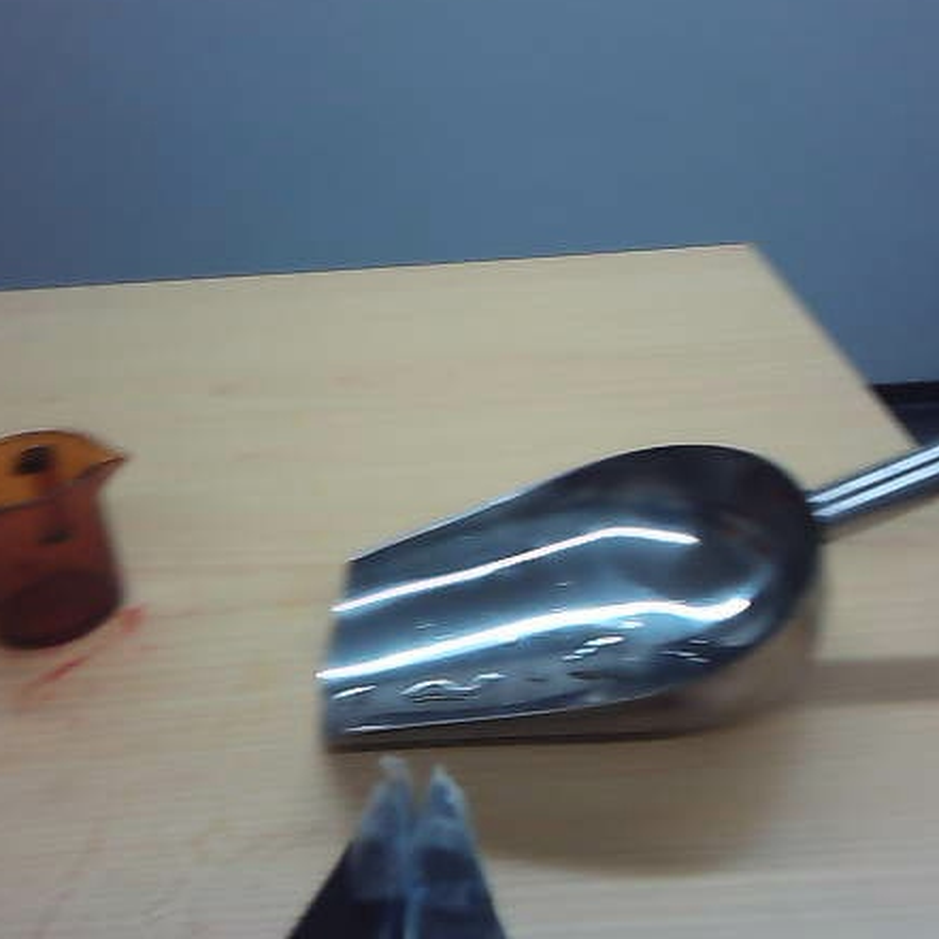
| the steel scoop @ (x=584, y=607) observed depth | 33.3 centimetres |
| TCP lateral offset to the steel scoop @ (x=584, y=607) | right by 3.0 centimetres |
